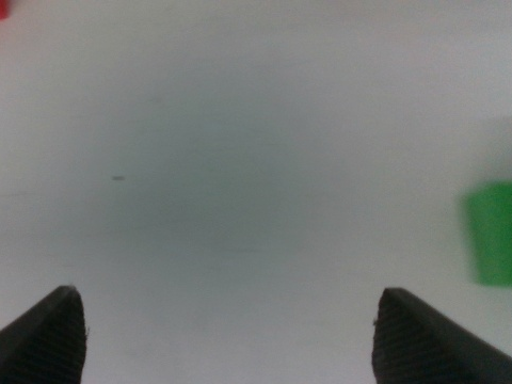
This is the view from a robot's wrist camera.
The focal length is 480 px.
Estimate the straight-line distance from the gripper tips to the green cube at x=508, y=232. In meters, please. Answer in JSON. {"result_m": 0.17}
